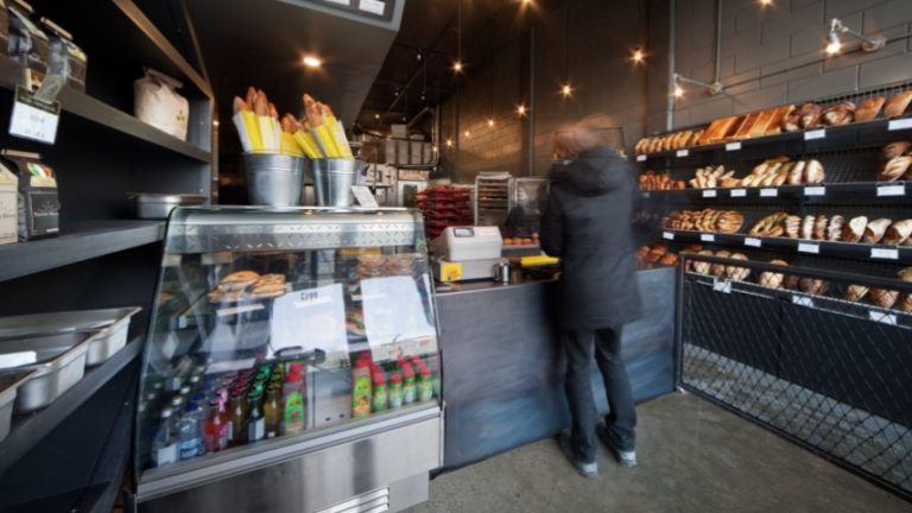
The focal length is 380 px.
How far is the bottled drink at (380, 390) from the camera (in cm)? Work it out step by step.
Opposite edges: (379, 369), (380, 411)
True span ≈ 15.9 cm
Span in the image = √((380 − 379)² + (411 − 369)²) = 42 px
Depth = focal length × true span ÷ span in the image = 380 × 15.9 ÷ 42 = 143.9 cm
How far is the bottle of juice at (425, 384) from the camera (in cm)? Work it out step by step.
Opposite edges: (424, 362), (425, 401)
True span ≈ 15.4 cm
Span in the image = √((425 − 424)² + (401 − 362)²) = 39 px
Depth = focal length × true span ÷ span in the image = 380 × 15.4 ÷ 39 = 150.1 cm
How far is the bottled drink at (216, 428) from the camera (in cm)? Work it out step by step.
Opposite edges: (218, 396), (217, 451)
True span ≈ 17.4 cm
Span in the image = √((218 − 217)² + (451 − 396)²) = 55 px
Depth = focal length × true span ÷ span in the image = 380 × 17.4 ÷ 55 = 120.2 cm
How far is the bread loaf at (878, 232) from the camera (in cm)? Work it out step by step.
Opposite edges: (883, 218), (867, 243)
True span ≈ 20.6 cm
Span in the image = √((883 − 867)² + (243 − 218)²) = 30 px
Depth = focal length × true span ÷ span in the image = 380 × 20.6 ÷ 30 = 260.9 cm
